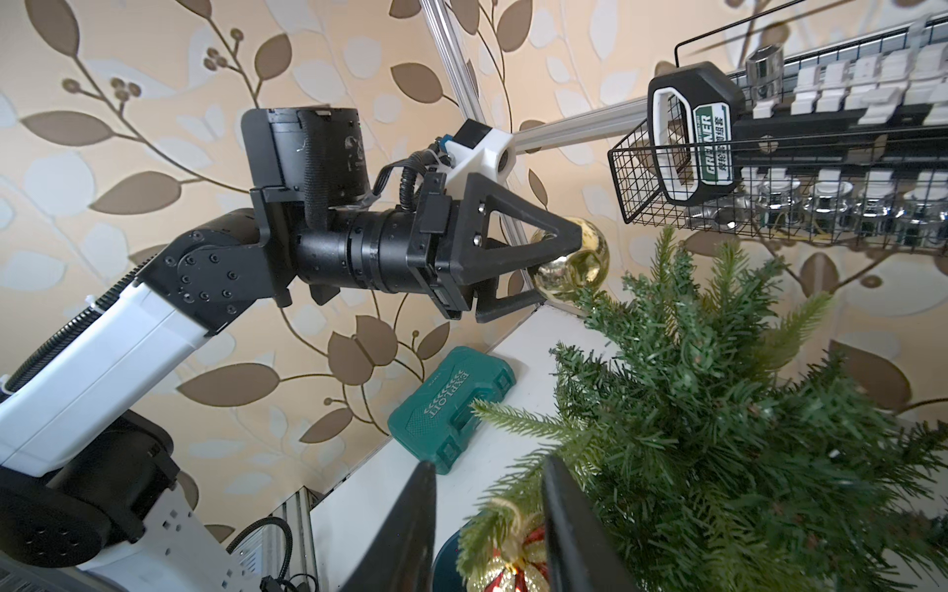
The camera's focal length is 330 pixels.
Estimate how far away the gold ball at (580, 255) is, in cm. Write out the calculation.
True size ≈ 5.6 cm
Endpoints: (549, 299), (599, 230)
Apparent size = √((599 - 549)² + (299 - 230)²) = 85 px
Depth = focal length × true size / apparent size = 330 × 5.6 / 85 = 21.7 cm
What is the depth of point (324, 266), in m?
0.241
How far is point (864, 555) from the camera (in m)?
0.149
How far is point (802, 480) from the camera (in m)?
0.167
